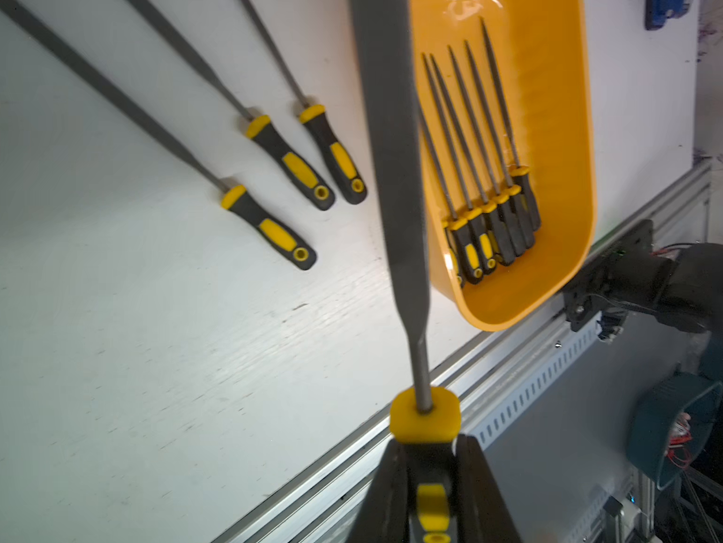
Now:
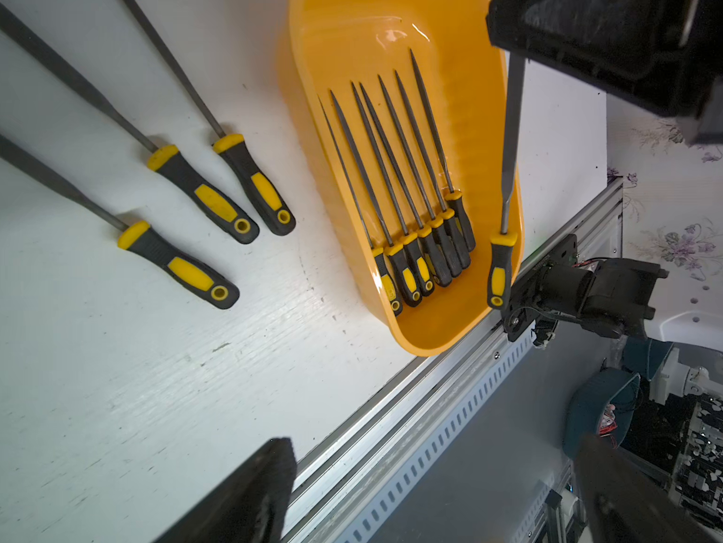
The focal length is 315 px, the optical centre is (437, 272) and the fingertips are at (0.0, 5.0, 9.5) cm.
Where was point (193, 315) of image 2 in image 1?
[278, 274]
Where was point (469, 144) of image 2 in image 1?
[538, 117]
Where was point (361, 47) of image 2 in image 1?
[433, 17]
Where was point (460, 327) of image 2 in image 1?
[524, 305]
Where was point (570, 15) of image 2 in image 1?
out of view
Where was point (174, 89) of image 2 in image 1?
[269, 64]
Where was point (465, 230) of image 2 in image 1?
[530, 208]
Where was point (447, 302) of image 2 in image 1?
[509, 281]
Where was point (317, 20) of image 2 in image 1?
out of view
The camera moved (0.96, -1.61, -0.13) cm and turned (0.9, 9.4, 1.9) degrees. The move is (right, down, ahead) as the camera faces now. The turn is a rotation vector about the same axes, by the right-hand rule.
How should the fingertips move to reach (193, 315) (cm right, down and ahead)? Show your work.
In image 1: (278, 274)
Lens distortion: small, but non-square pixels can throw off triangulation
Depth ≈ 19.4 cm
Right of the camera ≈ -15.1 cm
Down from the camera ≈ 2.5 cm
Offset = (right, down, depth) − fingertips = (-15.1, 2.5, 19.4) − (0.0, 5.0, 9.5) = (-15.1, -2.5, 9.9) cm
Would closing now pinch that exact spot? no
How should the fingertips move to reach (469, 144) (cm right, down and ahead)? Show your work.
In image 1: (538, 117)
Lens distortion: small, but non-square pixels can throw off triangulation
Depth ≈ 30.2 cm
Right of the camera ≈ 3.1 cm
Down from the camera ≈ -11.5 cm
Offset = (right, down, depth) − fingertips = (3.1, -11.5, 30.2) − (0.0, 5.0, 9.5) = (3.1, -16.5, 20.7) cm
Would closing now pinch that exact spot? no
